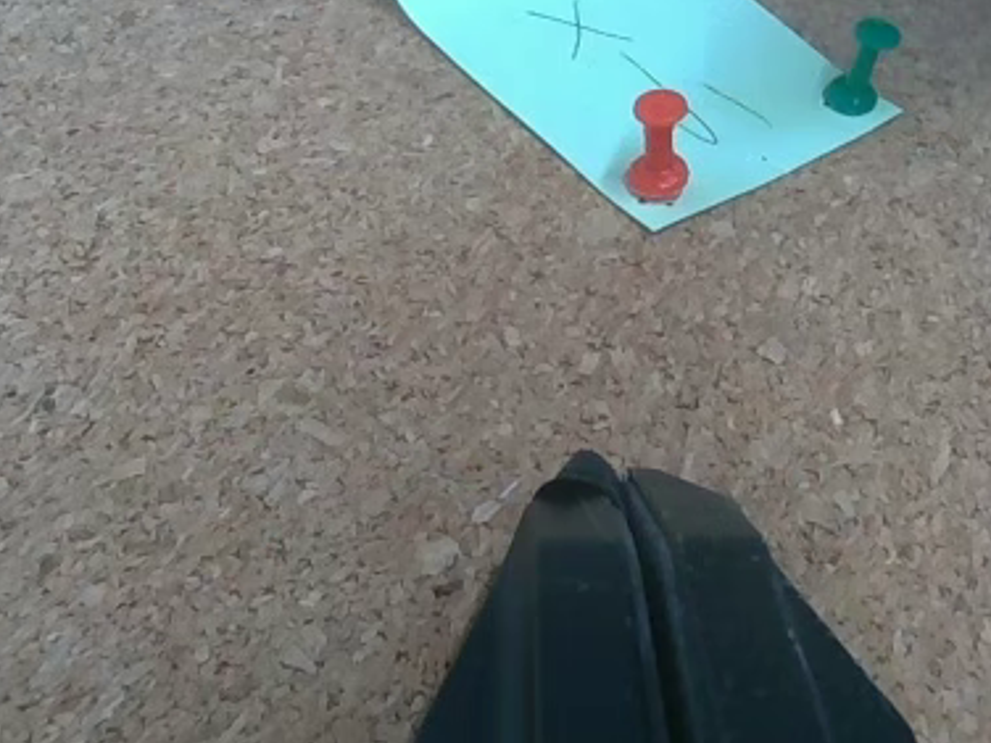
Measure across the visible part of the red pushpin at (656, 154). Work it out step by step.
True span ≈ 1.4 cm
Endpoints: (656, 90), (656, 201)
Span in pixels = 201 − 90 = 111 px
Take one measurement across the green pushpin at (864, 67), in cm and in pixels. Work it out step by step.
True span ≈ 1.4 cm
Endpoints: (841, 115), (888, 21)
Span in pixels = √((888 − 841)² + (115 − 21)²) = 105 px
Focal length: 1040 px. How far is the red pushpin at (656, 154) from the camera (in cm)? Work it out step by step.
Depth = focal length × true span / span in pixels = 1040 × 1.4 / 111 = 13.1 cm
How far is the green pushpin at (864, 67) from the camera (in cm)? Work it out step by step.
Depth = focal length × true span / span in pixels = 1040 × 1.4 / 105 = 13.9 cm
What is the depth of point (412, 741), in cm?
9.1
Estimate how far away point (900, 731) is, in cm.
6.8
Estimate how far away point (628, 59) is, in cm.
16.0
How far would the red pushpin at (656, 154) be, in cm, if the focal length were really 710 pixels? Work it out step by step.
Depth = focal length × true span / span in pixels = 710 × 1.4 / 111 = 9.0 cm
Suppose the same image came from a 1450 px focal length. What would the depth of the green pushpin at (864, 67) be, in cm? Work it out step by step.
Depth = focal length × true span / span in pixels = 1450 × 1.4 / 105 = 19.3 cm
